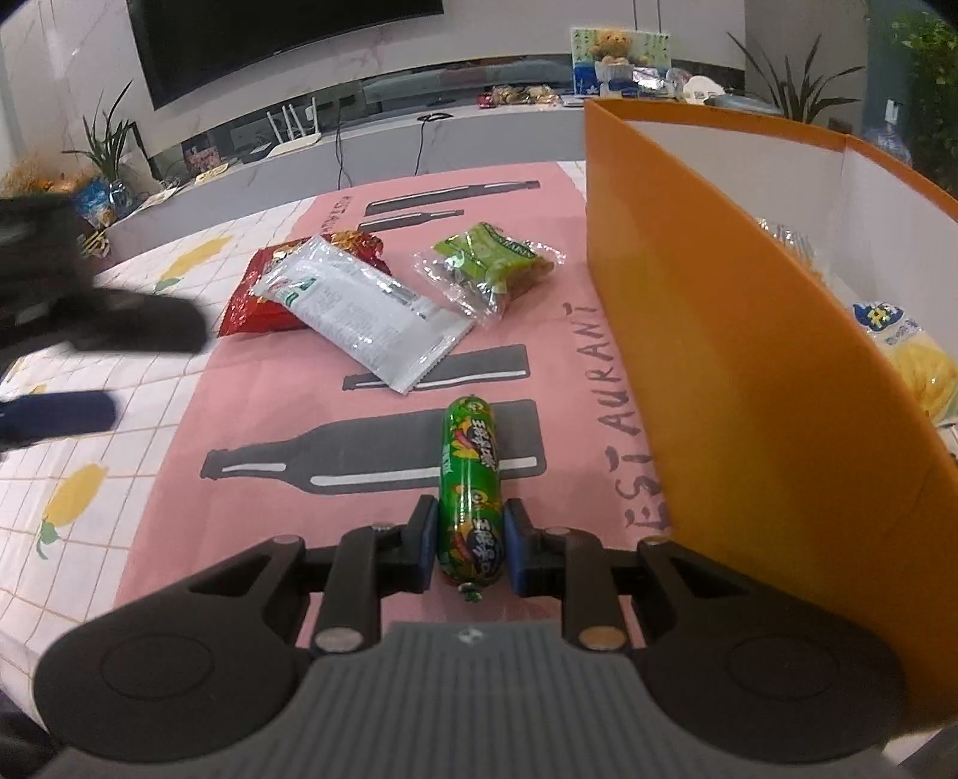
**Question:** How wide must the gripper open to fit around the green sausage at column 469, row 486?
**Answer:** approx. 1.9 cm

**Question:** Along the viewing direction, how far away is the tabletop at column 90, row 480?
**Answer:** approx. 20.7 cm

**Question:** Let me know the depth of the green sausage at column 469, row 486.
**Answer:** approx. 13.4 cm

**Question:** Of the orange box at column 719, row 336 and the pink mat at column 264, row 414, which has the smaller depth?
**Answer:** the orange box

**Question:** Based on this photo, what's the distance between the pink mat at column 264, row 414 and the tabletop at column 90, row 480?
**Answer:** approx. 14.1 cm

